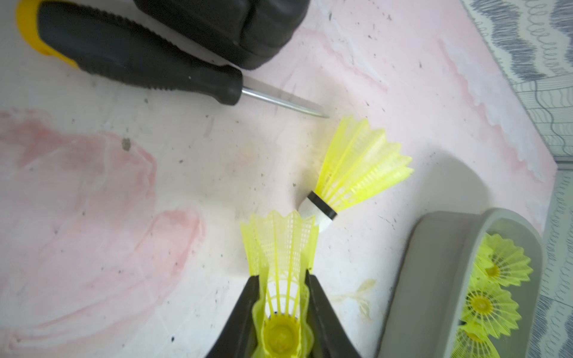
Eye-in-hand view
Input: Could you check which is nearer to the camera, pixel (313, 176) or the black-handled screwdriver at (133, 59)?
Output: black-handled screwdriver at (133, 59)
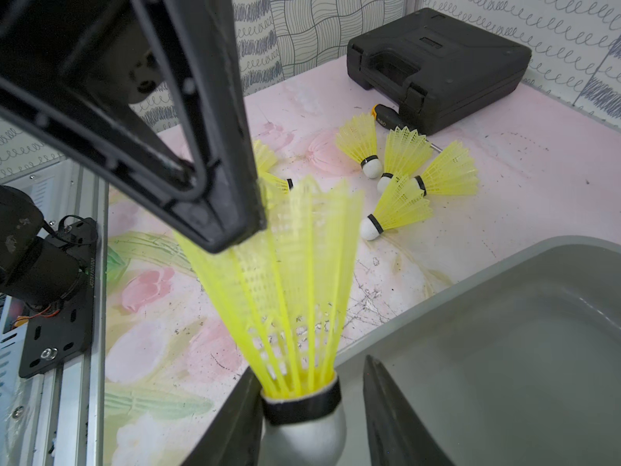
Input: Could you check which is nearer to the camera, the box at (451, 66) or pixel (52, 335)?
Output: pixel (52, 335)
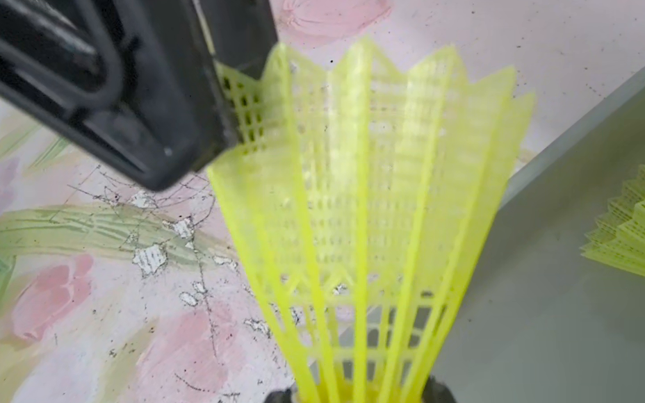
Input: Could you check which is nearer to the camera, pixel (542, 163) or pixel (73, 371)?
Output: pixel (542, 163)
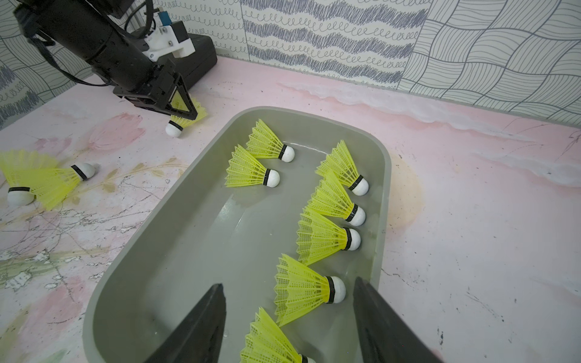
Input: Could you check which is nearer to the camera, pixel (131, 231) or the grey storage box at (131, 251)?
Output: grey storage box at (131, 251)
